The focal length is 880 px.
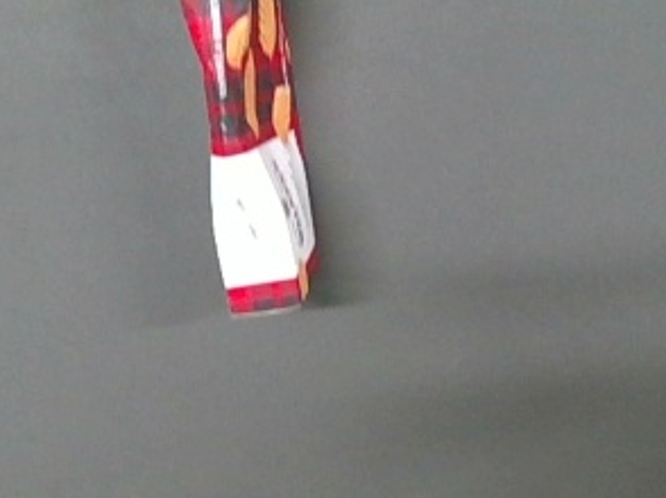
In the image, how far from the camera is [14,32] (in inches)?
22.11

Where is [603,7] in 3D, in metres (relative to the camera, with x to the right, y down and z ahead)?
(0.164, -0.145, 0.545)

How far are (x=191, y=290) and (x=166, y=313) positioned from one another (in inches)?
0.94

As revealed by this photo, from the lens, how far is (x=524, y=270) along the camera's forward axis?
1.911 ft

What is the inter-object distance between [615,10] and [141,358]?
379 mm

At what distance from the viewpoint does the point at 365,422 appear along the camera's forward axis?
2.000 feet

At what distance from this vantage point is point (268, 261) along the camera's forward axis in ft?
1.600

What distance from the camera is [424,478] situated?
61.9cm

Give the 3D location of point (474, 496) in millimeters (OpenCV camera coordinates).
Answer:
(102, 180, 621)

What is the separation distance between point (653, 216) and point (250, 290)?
0.888ft

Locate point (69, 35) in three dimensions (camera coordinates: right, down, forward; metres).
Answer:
(-0.164, -0.132, 0.561)

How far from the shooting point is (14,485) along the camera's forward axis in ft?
2.053

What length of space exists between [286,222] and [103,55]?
0.575ft

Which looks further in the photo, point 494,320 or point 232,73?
point 494,320

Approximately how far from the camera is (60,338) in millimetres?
600

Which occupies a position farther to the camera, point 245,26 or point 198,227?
point 198,227

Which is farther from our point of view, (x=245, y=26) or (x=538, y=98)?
(x=538, y=98)

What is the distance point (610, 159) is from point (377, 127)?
0.493ft

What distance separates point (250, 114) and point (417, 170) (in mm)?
143

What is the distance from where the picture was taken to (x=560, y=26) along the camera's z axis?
0.548m

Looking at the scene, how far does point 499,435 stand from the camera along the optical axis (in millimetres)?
609
